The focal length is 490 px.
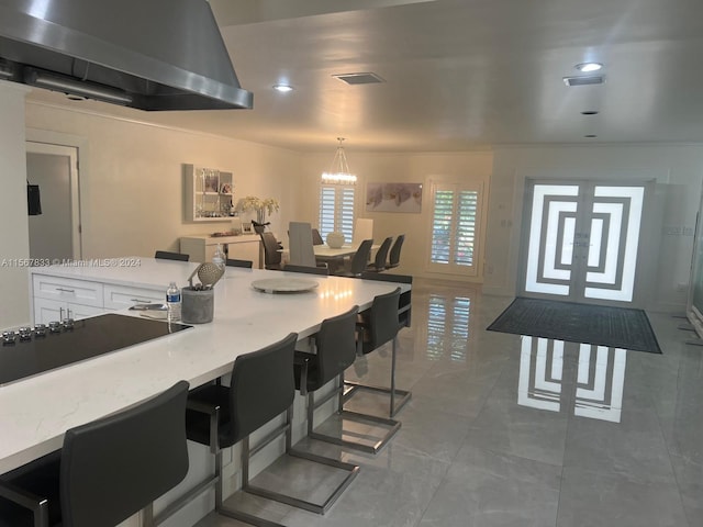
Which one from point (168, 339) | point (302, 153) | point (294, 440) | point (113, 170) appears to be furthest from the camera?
point (302, 153)

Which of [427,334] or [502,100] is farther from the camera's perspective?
[427,334]

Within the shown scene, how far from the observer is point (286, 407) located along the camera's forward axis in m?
2.06

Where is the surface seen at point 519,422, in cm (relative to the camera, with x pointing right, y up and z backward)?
(115, -109, -339)

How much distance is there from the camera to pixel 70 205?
229 inches

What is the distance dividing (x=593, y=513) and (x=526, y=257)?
6.02 meters

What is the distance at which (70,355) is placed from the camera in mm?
1793

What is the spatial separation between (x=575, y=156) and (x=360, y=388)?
5541mm

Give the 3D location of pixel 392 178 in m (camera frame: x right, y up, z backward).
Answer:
(0.82, 1.68, -9.79)

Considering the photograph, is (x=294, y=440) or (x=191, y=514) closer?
(x=191, y=514)

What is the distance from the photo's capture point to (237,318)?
2.42 metres

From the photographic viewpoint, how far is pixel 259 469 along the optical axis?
264 centimetres

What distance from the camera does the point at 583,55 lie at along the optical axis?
3.10 meters

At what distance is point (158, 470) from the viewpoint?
1.40m

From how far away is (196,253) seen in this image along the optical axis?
7.31 meters

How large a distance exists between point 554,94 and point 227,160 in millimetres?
5615

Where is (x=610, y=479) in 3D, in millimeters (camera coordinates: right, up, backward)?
(1418, -1183, -2711)

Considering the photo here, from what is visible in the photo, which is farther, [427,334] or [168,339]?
[427,334]

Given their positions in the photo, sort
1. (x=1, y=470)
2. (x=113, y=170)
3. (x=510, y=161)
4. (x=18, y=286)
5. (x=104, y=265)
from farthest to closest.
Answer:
(x=510, y=161) → (x=113, y=170) → (x=18, y=286) → (x=104, y=265) → (x=1, y=470)

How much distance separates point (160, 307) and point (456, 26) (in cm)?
217

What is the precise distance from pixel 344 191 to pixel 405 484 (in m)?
8.12

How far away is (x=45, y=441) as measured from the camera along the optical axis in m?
1.18

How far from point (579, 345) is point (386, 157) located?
222 inches
